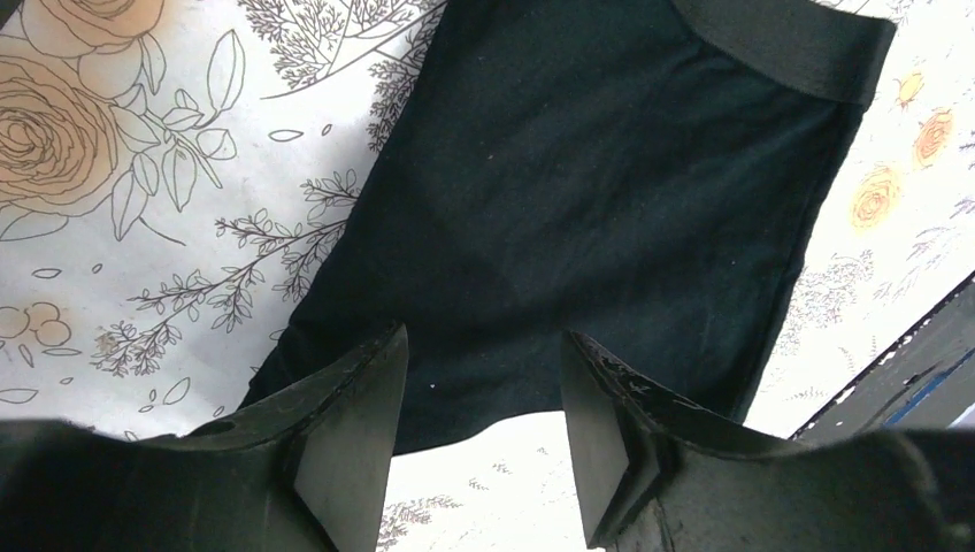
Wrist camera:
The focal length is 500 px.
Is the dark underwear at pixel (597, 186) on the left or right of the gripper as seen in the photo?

right

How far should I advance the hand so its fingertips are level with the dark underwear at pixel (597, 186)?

0.055 m

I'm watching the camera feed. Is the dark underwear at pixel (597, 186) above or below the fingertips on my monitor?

above

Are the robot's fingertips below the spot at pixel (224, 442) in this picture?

no

